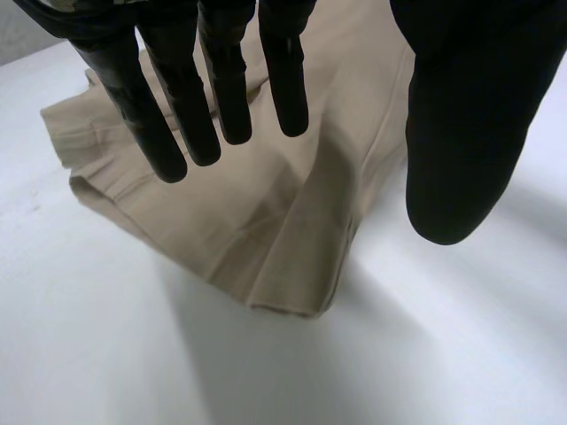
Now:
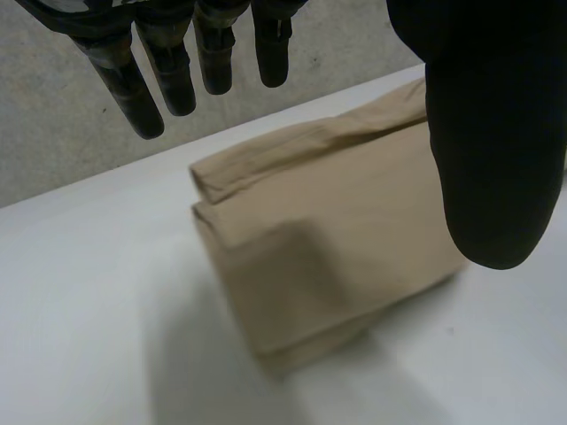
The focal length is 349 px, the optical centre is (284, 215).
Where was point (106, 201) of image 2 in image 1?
[34, 76]
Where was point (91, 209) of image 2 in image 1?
[22, 83]
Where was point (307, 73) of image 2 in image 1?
out of view
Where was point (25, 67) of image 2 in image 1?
out of view
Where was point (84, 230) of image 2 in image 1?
[18, 98]
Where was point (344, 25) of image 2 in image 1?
out of view
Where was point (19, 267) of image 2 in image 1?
out of view
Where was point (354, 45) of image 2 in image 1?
out of view
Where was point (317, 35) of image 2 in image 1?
out of view
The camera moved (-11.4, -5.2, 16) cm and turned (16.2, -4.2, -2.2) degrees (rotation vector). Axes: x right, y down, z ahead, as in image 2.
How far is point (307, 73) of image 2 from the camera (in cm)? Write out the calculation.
Same point in image 1: out of view, so can't triangulate
Depth ≈ 73.2 cm
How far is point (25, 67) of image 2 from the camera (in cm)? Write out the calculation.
Same point in image 1: out of view, so can't triangulate
Depth ≈ 53.4 cm
